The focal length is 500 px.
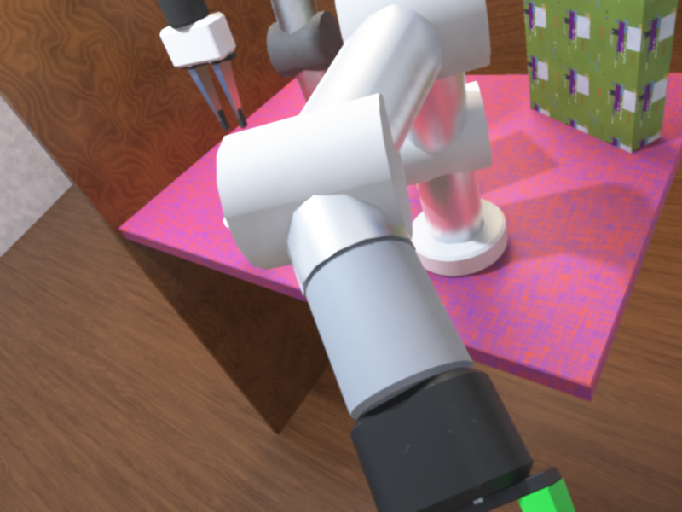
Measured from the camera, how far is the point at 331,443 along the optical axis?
4.859 feet

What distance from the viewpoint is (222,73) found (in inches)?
26.70

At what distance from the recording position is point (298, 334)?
60.30 inches

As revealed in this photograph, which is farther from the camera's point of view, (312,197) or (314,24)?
(314,24)

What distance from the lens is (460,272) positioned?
625mm

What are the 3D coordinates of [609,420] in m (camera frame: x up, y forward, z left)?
(-0.424, 1.286, -0.695)

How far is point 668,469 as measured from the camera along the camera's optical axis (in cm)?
116.7

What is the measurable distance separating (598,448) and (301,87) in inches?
44.09

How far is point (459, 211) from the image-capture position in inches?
23.37

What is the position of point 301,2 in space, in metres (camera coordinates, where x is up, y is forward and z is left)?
(0.443, 0.872, 0.070)

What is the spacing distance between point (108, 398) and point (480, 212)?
176.7cm

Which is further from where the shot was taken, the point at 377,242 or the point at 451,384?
the point at 377,242

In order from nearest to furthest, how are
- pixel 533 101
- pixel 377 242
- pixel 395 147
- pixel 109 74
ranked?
pixel 377 242 → pixel 395 147 → pixel 533 101 → pixel 109 74

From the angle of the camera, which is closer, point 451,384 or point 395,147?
point 451,384

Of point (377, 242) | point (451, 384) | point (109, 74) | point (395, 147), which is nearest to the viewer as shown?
point (451, 384)

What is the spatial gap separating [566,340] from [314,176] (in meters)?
0.37

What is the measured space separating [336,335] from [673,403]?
1.36m

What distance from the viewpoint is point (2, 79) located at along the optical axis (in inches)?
31.64

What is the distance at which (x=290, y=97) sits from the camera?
47.94 inches

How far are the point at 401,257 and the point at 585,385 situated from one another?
0.32m

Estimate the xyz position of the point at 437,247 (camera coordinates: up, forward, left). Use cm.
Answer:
(1.1, 63.3, -12.3)

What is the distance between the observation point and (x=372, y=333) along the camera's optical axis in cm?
24.5

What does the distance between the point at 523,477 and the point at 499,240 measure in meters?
0.43
